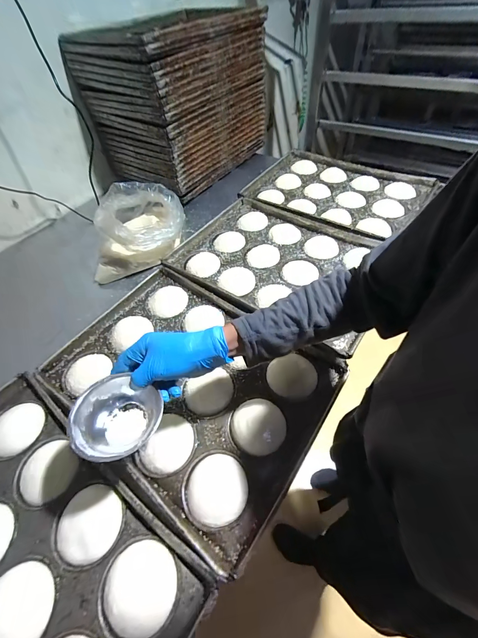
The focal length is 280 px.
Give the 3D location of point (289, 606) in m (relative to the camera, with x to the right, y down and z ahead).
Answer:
(0.183, 1.041, 1.001)

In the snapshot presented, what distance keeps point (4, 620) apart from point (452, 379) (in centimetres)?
60.1

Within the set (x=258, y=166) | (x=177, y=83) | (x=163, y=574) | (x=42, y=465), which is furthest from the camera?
(x=258, y=166)

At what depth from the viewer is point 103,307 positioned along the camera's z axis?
727 millimetres

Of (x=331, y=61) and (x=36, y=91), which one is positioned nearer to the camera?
(x=36, y=91)

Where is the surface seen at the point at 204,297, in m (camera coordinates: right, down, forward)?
(-0.083, -0.052, 0.674)

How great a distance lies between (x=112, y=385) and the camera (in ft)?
1.27

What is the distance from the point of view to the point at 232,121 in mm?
983

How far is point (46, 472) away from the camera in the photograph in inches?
18.10

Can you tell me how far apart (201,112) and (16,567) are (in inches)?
43.52

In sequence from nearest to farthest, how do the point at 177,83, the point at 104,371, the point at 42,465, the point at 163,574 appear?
the point at 163,574
the point at 42,465
the point at 104,371
the point at 177,83

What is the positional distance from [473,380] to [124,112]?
106.0cm

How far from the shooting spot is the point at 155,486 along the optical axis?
0.45m

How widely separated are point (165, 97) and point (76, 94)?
0.37 m

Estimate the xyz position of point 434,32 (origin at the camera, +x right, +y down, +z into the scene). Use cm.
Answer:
(92.0, -134.9, 130.1)

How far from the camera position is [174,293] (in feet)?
2.25

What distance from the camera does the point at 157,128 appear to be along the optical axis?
79.6 cm

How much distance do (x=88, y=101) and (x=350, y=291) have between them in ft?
3.39

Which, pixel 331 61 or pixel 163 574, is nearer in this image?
pixel 163 574

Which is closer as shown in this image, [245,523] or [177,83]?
[245,523]

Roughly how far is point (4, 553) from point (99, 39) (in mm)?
1099

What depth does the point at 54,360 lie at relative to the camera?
0.59 metres

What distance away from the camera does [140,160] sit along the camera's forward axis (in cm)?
92.7
